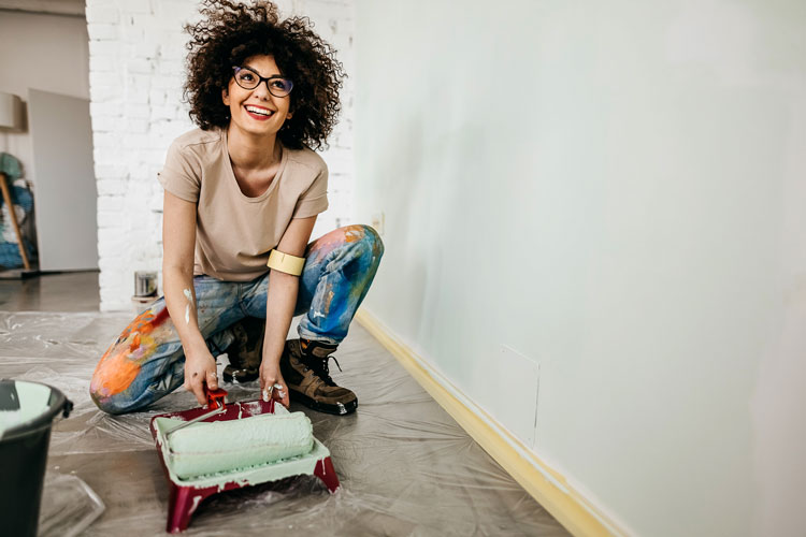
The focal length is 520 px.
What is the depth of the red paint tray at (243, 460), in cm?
83.9
